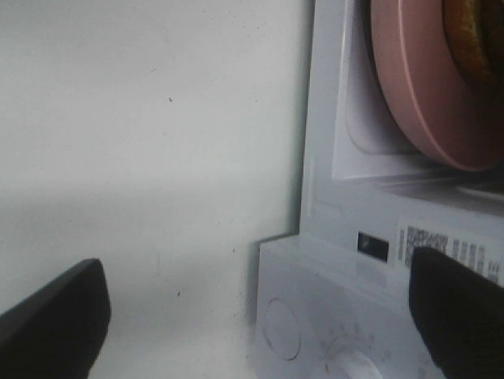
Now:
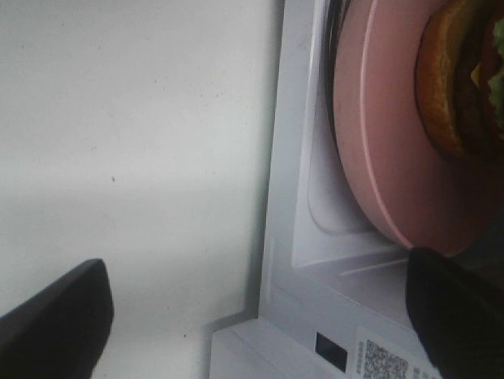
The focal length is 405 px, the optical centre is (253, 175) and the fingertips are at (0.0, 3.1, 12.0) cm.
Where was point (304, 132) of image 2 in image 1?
[342, 53]
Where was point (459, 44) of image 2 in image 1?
out of view
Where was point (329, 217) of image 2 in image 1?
[365, 138]
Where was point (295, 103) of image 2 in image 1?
[333, 27]
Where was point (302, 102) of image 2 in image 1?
[340, 25]
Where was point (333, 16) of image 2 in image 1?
out of view
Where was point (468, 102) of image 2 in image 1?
[495, 20]
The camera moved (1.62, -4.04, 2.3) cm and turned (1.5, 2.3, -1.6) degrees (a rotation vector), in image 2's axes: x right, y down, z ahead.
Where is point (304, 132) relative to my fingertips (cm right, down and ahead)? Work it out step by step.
In image 1: (342, 53)
Lens distortion: small
With the camera's turn undone = (342, 53) rotated by (-1.5, -2.3, 1.6) degrees = (328, 68)
Disparity in y = 68 - 132 = -64 px
Pixels from centre = 68 - 175 = -107 px
Depth = (focal length * move down - pixels from centre * move ahead) / disparity = (405 * (-4.04) - (-107) * 2.3) / (-64) = (-1636.2 - (-246.1)) / (-64) = -1390.1 / (-64) = 21.7 cm
Right of the camera = (x - centre x) * depth / focal length = (304 - 253) * 21.7 / 405 = 2.7 cm
Down from the camera = (y - centre y) * depth / focal length = (132 - 175) * 21.7 / 405 = -2.3 cm
Offset = (right, down, depth) - fingertips = (2.7, -2.3, 21.7) - (0.0, 3.1, 12.0) = (2.7, -5.4, 9.7) cm
Would closing now pinch that exact spot? no
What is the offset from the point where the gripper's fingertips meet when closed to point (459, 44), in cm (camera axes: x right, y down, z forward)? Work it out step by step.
In image 1: out of view, so can't triangulate
Estimated depth ~ 23.4 cm
Right of the camera ~ 11.7 cm
Down from the camera ~ -7.5 cm
Offset = (right, down, depth) - fingertips = (11.7, -7.5, 23.4) - (0.0, 3.1, 12.0) = (11.7, -10.6, 11.4) cm
Would closing now pinch that exact spot? no
